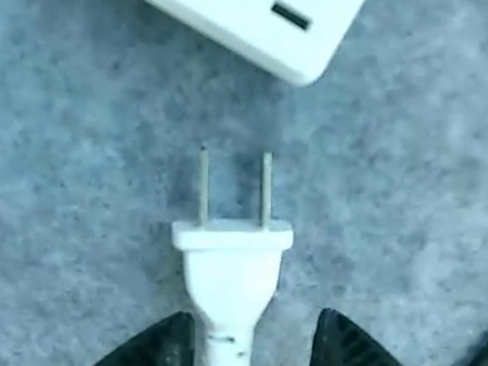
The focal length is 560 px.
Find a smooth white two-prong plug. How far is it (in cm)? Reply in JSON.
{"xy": [232, 255], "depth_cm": 10.4}
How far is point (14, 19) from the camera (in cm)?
10.6
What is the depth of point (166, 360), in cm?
10.8
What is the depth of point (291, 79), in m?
0.094
